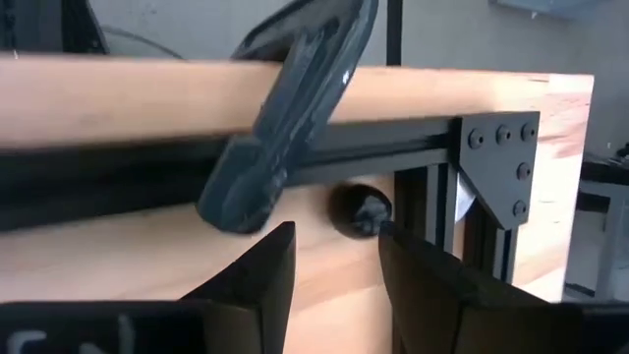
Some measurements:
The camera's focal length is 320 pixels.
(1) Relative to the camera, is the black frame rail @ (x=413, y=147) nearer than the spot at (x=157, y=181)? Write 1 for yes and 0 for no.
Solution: 0
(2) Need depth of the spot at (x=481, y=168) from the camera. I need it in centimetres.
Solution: 15.4 centimetres
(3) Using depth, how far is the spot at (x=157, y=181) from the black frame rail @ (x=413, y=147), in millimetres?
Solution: 99 millimetres
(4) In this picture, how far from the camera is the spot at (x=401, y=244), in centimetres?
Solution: 8.7 centimetres
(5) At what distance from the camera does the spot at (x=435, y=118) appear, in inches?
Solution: 5.4 inches
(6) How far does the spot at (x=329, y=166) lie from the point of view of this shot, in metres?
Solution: 0.114 metres
